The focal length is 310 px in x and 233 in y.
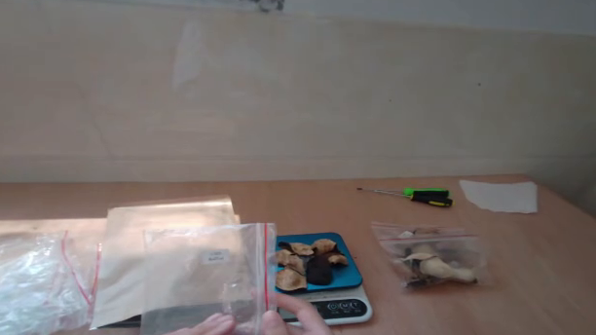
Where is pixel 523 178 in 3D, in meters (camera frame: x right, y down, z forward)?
(0.532, 0.036, 0.740)

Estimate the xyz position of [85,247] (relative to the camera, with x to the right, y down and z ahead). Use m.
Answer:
(-0.313, 0.156, 0.436)

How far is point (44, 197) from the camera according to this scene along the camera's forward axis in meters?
0.58

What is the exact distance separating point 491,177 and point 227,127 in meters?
0.61

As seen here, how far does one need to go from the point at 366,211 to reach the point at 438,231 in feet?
0.43

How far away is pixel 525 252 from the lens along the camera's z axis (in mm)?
487

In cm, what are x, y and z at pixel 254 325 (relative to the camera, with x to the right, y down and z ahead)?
(-3.3, 15.8, 21.2)

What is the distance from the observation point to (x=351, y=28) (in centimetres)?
52.1

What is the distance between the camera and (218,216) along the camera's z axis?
462 millimetres

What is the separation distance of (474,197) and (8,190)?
901 mm

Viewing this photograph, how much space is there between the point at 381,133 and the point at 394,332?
18.00 inches

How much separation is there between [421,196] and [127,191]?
59.4cm

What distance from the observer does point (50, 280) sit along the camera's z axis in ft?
1.19

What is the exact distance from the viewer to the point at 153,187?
0.63m

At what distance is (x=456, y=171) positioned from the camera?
713 millimetres

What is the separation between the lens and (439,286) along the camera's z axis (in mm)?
406

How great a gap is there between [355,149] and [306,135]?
0.11 meters

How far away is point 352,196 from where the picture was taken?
62.1 cm
